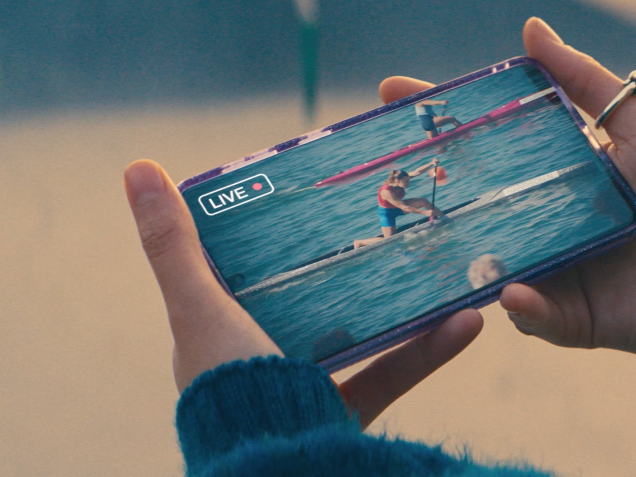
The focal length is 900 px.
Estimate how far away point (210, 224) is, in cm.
32.9
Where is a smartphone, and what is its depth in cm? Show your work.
Location: (410, 213)
Opposite edges: (215, 270), (605, 155)
Size in the image = √((605 - 215)² + (270 - 155)²) = 407 px
Physical size ≈ 15.3 cm
Distance from the camera = focal length · physical size / size in the image = 900 · 15.3 / 407 = 33.8 cm
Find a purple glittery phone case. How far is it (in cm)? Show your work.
Location: (388, 162)
Opposite edges: (204, 242), (609, 158)
Size in the image = √((609 - 204)² + (242 - 158)²) = 414 px
Physical size ≈ 15.5 cm
Distance from the camera = focal length · physical size / size in the image = 900 · 15.5 / 414 = 33.7 cm
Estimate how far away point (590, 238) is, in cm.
33.6
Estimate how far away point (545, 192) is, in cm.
34.0
